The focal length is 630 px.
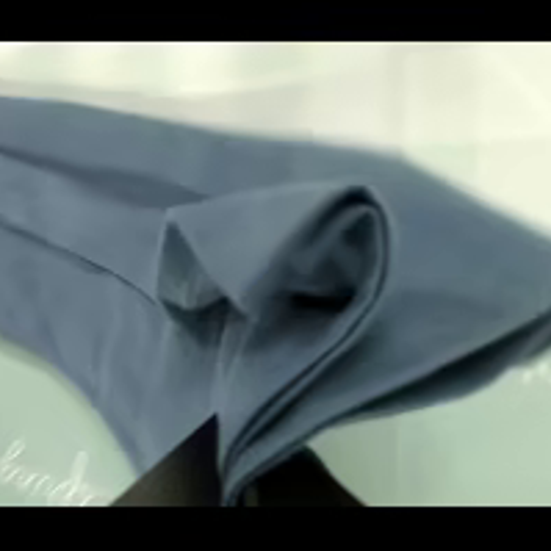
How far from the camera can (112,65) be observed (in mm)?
373

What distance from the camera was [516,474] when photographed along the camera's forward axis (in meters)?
0.284

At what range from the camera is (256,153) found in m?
0.330

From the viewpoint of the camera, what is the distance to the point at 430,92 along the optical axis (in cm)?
29.1

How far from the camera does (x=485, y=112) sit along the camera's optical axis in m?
0.281

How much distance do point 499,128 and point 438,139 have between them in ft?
0.082

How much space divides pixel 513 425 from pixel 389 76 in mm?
165

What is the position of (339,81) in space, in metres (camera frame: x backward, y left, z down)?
(-0.310, -0.030, -0.092)

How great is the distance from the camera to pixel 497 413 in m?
0.286

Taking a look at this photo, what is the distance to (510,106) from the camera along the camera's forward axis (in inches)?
10.91

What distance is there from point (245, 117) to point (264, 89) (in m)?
0.017

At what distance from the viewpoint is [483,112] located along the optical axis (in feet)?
0.926

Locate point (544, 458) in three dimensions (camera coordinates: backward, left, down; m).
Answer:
(-0.279, -0.115, 0.079)

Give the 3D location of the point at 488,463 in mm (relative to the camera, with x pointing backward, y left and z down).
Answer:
(-288, -95, 84)

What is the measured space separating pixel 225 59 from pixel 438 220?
0.460 feet

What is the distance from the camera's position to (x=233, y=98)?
33.7 centimetres

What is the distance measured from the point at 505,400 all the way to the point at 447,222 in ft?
0.269

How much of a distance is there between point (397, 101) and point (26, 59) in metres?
0.244
